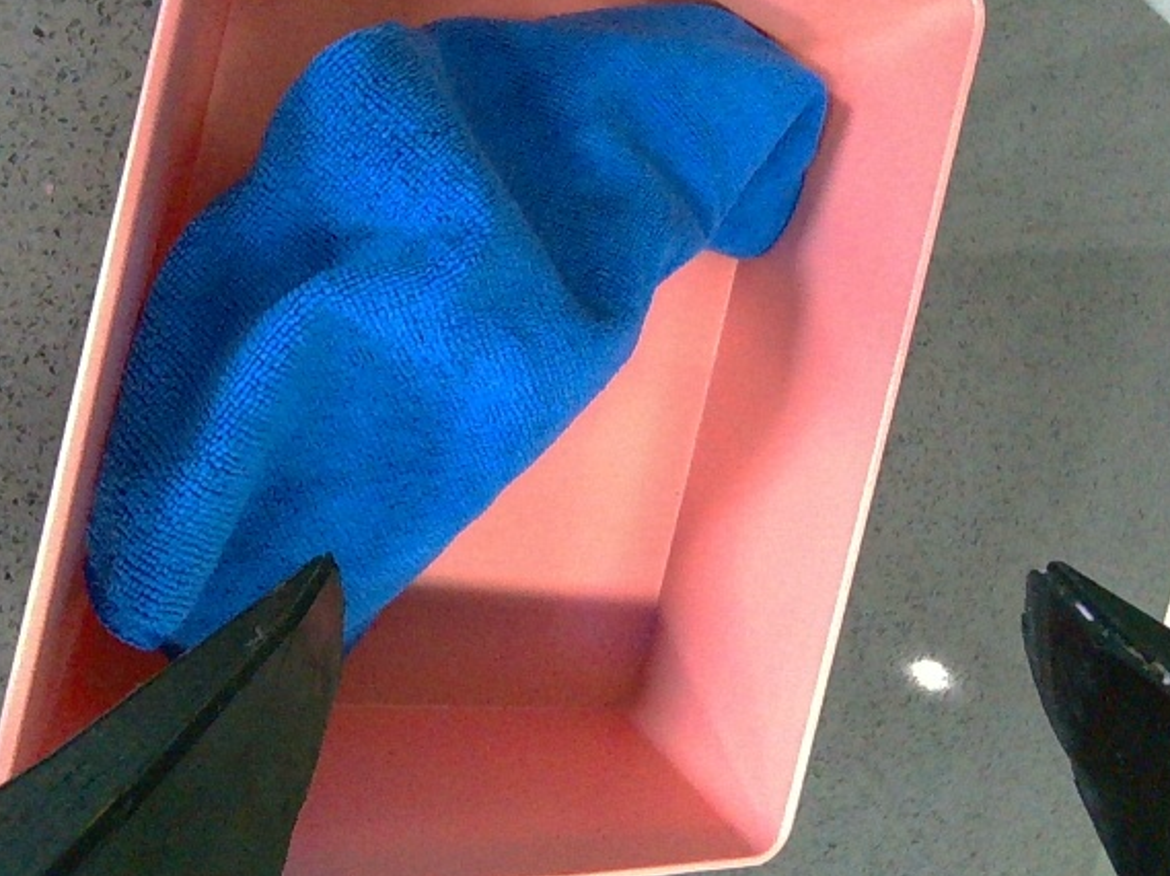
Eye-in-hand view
**If someone looks at a mirrored copy of this photo, which side, right or left, should they search for the towel seen at <379, 327>?**
right

**If the image were rotated a full 360 degrees, which side would the towel seen at <379, 327> be on, left or right?**
left

